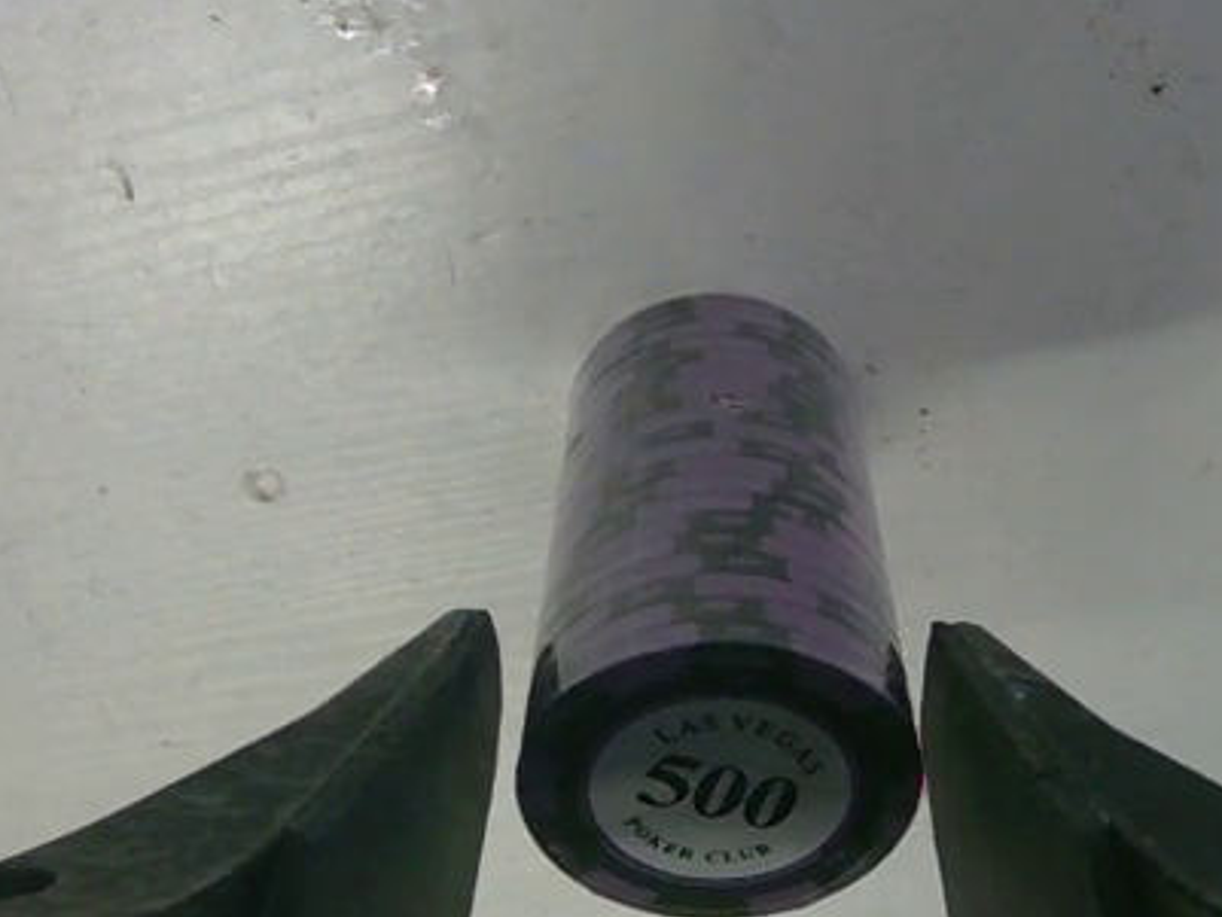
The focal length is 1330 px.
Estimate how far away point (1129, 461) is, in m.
0.192
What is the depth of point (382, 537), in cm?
19.4
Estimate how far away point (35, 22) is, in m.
0.150
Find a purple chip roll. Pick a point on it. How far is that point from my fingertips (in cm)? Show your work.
Where the fingertips would meet: at (707, 642), depth ≈ 14.9 cm
Purple chip roll: at (720, 763), depth ≈ 12.7 cm
Ahead = object depth - fingertip depth = 12.7 - 14.9 = -2.2 cm
Right of the fingertips ≈ 0.2 cm
Down from the fingertips ≈ 0.9 cm
Total distance = sqrt(ahead^2 + right^2 + down^2) = sqrt((-2.2)^2 + 0.2^2 + 0.9^2) = 2.4 cm
